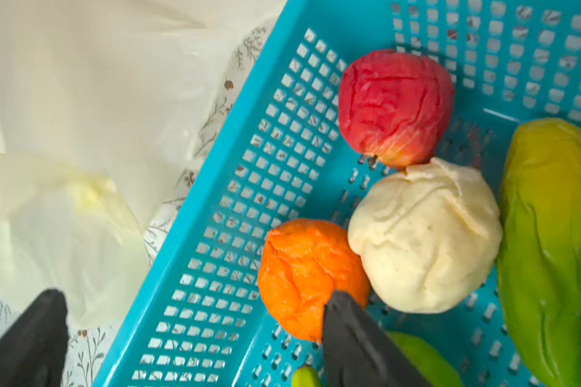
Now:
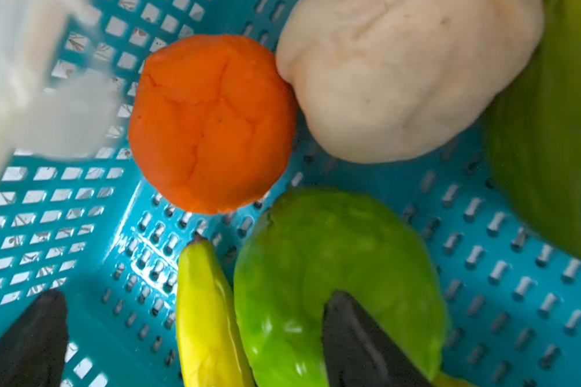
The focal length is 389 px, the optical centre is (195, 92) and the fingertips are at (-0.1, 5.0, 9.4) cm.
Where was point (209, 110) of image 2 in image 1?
[308, 269]
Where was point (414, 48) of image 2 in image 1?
[415, 241]
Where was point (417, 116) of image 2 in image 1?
[426, 282]
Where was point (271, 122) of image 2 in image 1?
[347, 278]
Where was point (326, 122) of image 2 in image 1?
[378, 282]
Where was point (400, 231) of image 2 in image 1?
[438, 362]
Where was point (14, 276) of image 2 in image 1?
[182, 374]
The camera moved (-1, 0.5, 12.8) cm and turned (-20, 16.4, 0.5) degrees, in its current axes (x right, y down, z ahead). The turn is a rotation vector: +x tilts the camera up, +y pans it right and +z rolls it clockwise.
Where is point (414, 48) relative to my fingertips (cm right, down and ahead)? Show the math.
Same point in image 1: (415, 241)
Lens distortion: small
Corrected for the turn = (415, 241) rotated by (20, -16.4, -0.5) degrees = (277, 89)
Parallax in x = 277 − 414 = -137 px
Pixels from centre = 277 − 195 = 82 px
Depth = (focal length × move right − pixels from centre × move ahead) / parallax = (389 × (-1) − 82 × 12.8) / (-137) = (-389 − 1049.6) / (-137) = -1438.6 / (-137) = 10.5 cm
Right of the camera = (x − centre x) × depth / focal length = (414 − 195) × 10.5 / 389 = 5.9 cm
Down from the camera = (y − centre y) × depth / focal length = (48 − 92) × 10.5 / 389 = -1.2 cm
Offset = (right, down, depth) − fingertips = (5.9, -1.2, 10.5) − (-0.1, 5.0, 9.4) = (6.0, -6.2, 1.1) cm
Between the fingers? no
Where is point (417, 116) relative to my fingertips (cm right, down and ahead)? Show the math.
Same point in image 1: (426, 282)
Lens distortion: small
Corrected for the turn = (426, 282) rotated by (20, -16.4, -0.5) degrees = (281, 120)
Parallax in x = 281 − 417 = -136 px
Pixels from centre = 281 − 195 = 86 px
Depth = (focal length × move right − pixels from centre × move ahead) / parallax = (389 × (-1) − 86 × 12.8) / (-136) = (-389 − 1100.8) / (-136) = -1489.8 / (-136) = 11.0 cm
Right of the camera = (x − centre x) × depth / focal length = (417 − 195) × 11.0 / 389 = 6.3 cm
Down from the camera = (y − centre y) × depth / focal length = (116 − 92) × 11.0 / 389 = 0.7 cm
Offset = (right, down, depth) − fingertips = (6.3, 0.7, 11.0) − (-0.1, 5.0, 9.4) = (6.4, -4.3, 1.6) cm
Between the fingers? no
